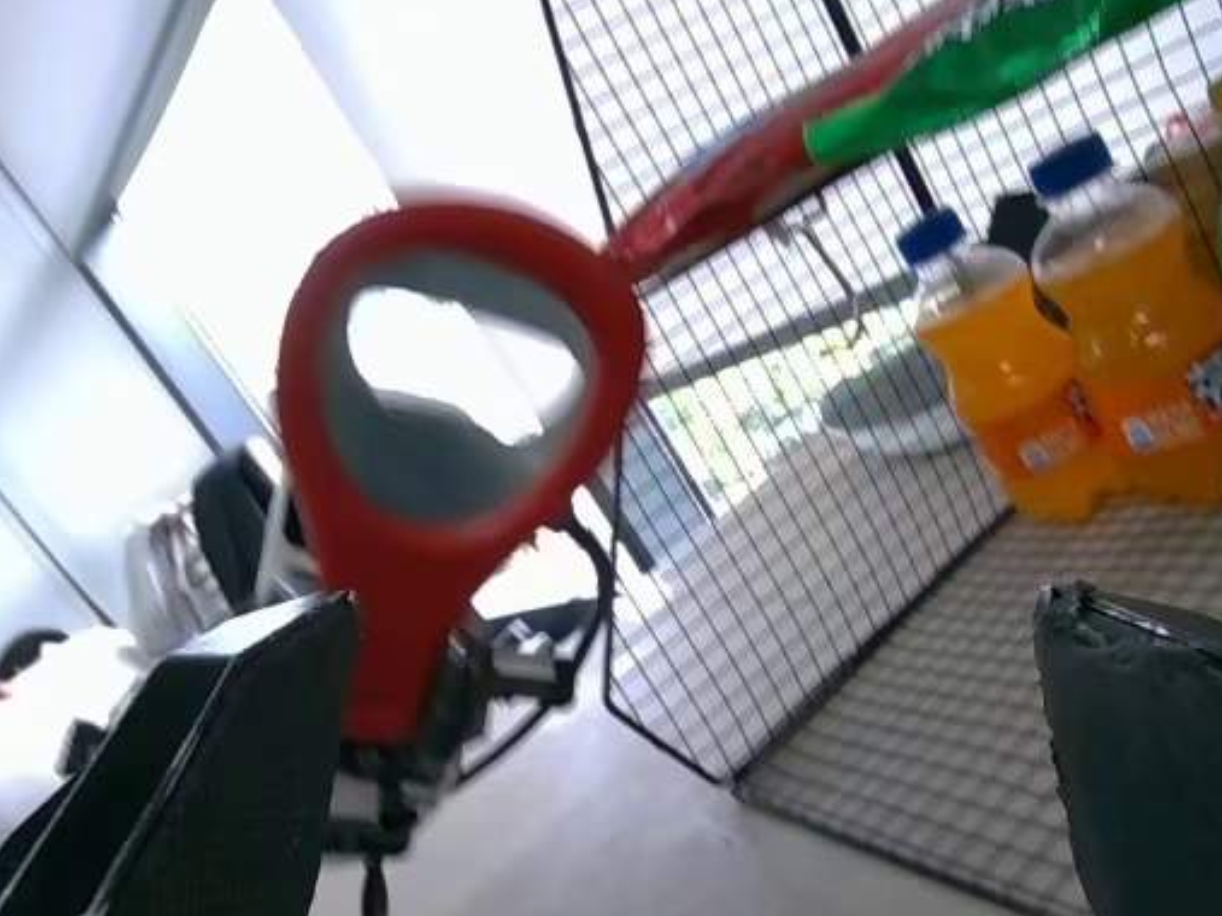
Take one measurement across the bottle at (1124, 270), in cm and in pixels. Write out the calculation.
Real span ≈ 15.1 cm
Edges: (1071, 144), (1221, 497)
Apparent span = √((1221 - 1071)² + (497 - 144)²) = 384 px
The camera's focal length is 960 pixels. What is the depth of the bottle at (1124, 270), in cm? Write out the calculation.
Depth = focal length · real span / apparent span = 960 · 15.1 / 384 = 37.8 cm
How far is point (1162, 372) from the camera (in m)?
0.359
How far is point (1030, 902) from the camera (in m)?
0.271
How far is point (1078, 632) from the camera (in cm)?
9.0
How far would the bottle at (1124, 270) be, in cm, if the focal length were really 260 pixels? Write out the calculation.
Depth = focal length · real span / apparent span = 260 · 15.1 / 384 = 10.2 cm
